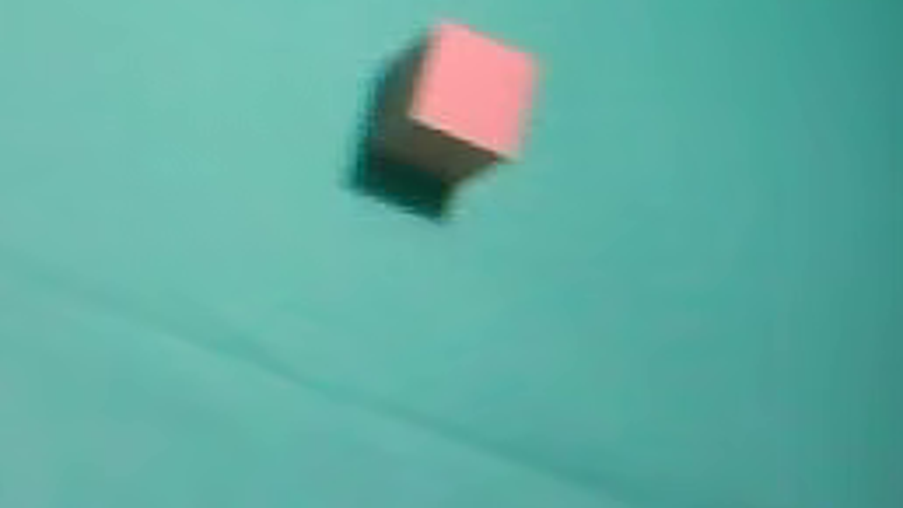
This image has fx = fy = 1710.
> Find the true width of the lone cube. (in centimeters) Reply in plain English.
It measures about 3.9 cm.
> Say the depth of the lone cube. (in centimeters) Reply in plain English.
Its depth is about 44.7 cm.
